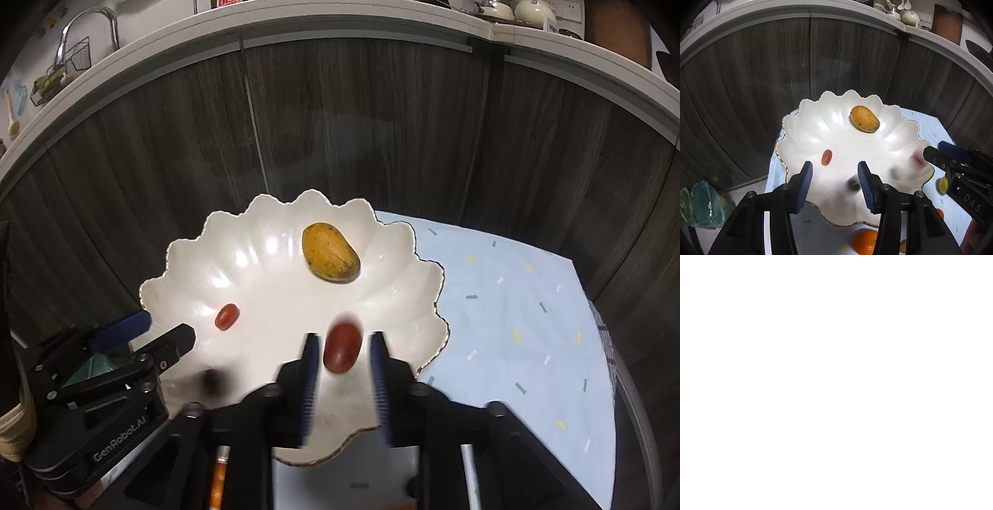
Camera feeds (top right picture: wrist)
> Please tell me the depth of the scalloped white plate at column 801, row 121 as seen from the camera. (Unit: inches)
The camera is 9.0 inches from the scalloped white plate at column 801, row 121.
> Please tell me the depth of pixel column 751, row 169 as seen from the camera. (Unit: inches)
The camera is 18.3 inches from pixel column 751, row 169.
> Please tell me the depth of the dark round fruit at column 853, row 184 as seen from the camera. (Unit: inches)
The camera is 7.6 inches from the dark round fruit at column 853, row 184.
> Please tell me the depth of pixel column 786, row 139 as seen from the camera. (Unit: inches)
The camera is 7.2 inches from pixel column 786, row 139.
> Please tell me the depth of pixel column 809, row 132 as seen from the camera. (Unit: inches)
The camera is 9.5 inches from pixel column 809, row 132.
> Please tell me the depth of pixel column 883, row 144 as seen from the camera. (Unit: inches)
The camera is 10.3 inches from pixel column 883, row 144.
